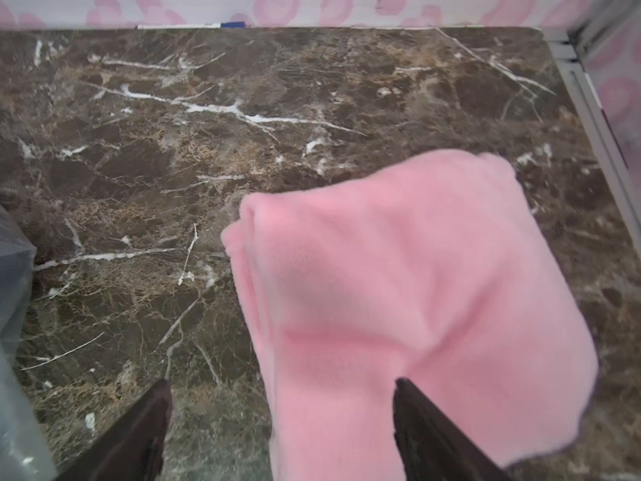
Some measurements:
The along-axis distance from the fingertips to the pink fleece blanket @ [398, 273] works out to 3.5in.
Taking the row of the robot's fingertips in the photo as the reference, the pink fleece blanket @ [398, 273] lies above it.
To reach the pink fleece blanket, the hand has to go right.
